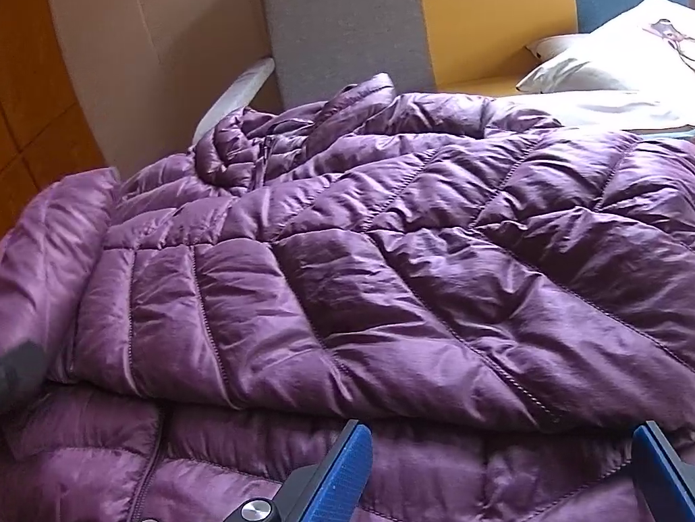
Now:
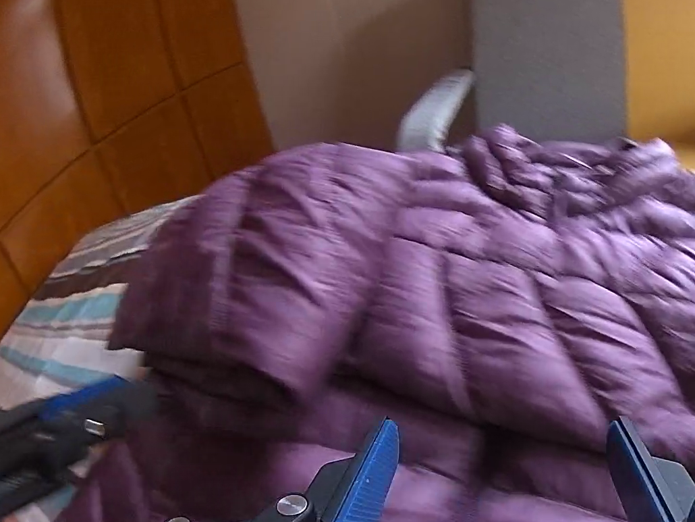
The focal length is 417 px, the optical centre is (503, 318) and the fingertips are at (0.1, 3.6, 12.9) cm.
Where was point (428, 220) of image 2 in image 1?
[140, 224]
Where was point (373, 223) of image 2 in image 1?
[85, 237]
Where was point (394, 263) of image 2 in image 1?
[99, 273]
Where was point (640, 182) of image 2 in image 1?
[340, 122]
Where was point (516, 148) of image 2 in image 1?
[238, 128]
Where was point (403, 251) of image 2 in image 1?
[109, 260]
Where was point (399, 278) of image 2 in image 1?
[100, 286]
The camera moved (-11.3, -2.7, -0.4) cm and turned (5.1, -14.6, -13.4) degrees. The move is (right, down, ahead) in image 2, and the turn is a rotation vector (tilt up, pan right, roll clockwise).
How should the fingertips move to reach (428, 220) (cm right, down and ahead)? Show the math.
Match in image 1: (140, 224)
Lens distortion: too large to triangulate
Depth by eye ≈ 23.9 cm
Right of the camera ≈ -4.4 cm
Down from the camera ≈ -5.8 cm
From the fingertips = (right, down, depth) - fingertips = (-4.4, -5.8, 23.9) - (0.1, 3.6, 12.9) = (-4.5, -9.4, 11.0) cm
Between the fingers? no
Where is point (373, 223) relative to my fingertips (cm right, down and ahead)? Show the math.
Match in image 1: (85, 237)
Lens distortion: too large to triangulate
Depth by eye ≈ 19.4 cm
Right of the camera ≈ -6.4 cm
Down from the camera ≈ -4.7 cm
From the fingertips = (right, down, depth) - fingertips = (-6.4, -4.7, 19.4) - (0.1, 3.6, 12.9) = (-6.5, -8.3, 6.5) cm
Between the fingers? no
